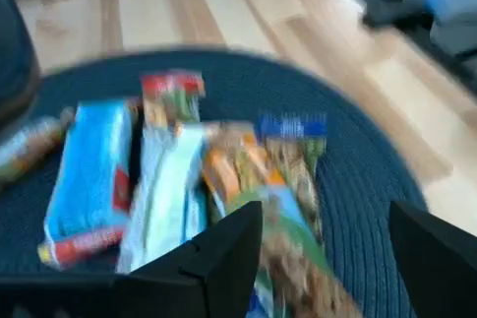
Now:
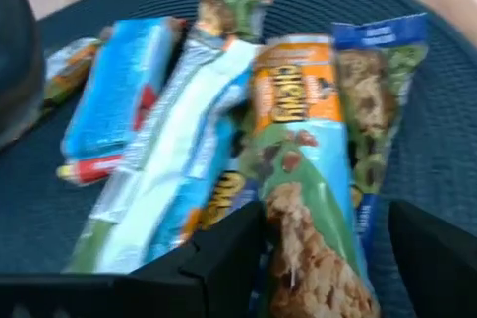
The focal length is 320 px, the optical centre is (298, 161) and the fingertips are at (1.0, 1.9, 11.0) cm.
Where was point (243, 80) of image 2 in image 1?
[202, 161]
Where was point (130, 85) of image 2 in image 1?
[102, 168]
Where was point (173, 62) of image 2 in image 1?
[136, 144]
